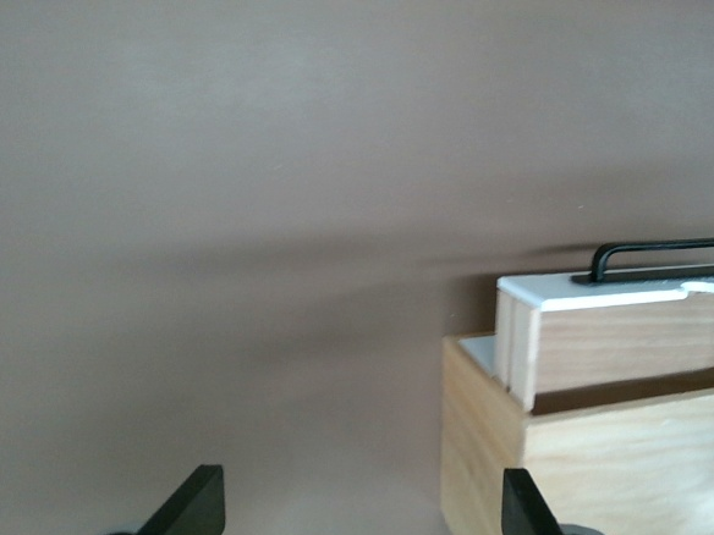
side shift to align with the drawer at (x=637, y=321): 0.26 metres to the right
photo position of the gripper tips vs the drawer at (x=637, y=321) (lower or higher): lower
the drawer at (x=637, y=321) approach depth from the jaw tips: 0.32 metres
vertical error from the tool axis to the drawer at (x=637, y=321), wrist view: 0.01 metres up
